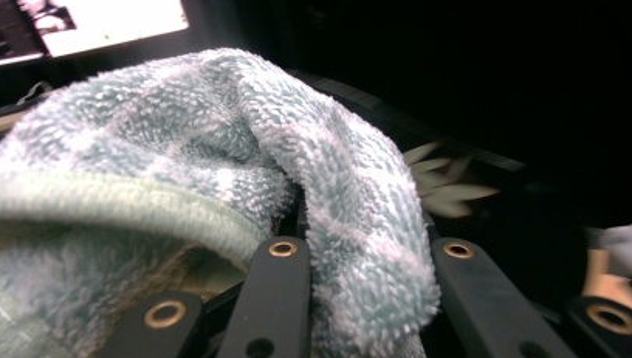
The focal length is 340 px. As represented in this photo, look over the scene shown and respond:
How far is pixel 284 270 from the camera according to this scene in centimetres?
6.8

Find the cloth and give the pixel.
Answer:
(222, 161)

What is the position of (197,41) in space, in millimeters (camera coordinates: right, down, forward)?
(-594, -692, 1684)

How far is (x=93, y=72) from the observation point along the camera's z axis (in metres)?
1.505

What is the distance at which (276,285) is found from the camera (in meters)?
0.063

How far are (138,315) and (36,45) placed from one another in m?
1.748

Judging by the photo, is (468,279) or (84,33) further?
(84,33)

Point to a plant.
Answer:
[470,194]

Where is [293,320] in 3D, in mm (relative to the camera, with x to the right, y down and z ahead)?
(-4, 23, 54)

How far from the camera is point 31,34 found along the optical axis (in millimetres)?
1304

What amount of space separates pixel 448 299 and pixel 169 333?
0.163ft

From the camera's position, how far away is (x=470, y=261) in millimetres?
70

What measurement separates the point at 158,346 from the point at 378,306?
39 mm

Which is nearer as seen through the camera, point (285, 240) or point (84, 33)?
point (285, 240)

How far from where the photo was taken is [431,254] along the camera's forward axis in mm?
75

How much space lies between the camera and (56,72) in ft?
4.695

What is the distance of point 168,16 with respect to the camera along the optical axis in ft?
5.018

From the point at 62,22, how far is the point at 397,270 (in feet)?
5.772

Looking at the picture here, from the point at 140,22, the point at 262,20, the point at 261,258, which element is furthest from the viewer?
the point at 140,22
